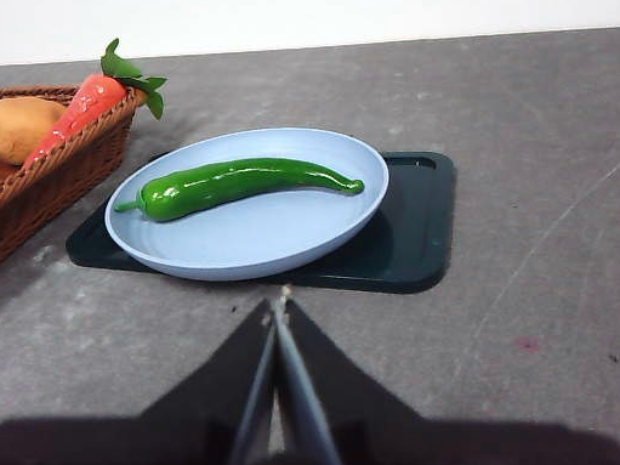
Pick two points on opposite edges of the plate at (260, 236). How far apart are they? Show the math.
Real size ≈ 18.7 cm
Edge pixels: (110, 235), (387, 173)
Size in pixels = √((387 - 110)² + (235 - 173)²) = 284 px
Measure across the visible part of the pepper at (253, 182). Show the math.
Real size ≈ 14.5 cm
Edge pixels: (136, 199), (334, 171)
Size in pixels = √((334 - 136)² + (199 - 171)²) = 200 px
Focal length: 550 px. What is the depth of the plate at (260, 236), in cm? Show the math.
Depth = focal length · real size / size in pixels = 550 · 18.7 / 284 = 36.2 cm
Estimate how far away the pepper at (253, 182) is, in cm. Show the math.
Depth = focal length · real size / size in pixels = 550 · 14.5 / 200 = 39.9 cm
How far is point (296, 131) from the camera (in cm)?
45.3
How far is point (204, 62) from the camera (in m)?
0.757
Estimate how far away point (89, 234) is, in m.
0.410
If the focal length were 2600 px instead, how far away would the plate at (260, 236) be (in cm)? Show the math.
Depth = focal length · real size / size in pixels = 2600 · 18.7 / 284 = 171.2 cm
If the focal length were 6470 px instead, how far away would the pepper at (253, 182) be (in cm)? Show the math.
Depth = focal length · real size / size in pixels = 6470 · 14.5 / 200 = 469.1 cm
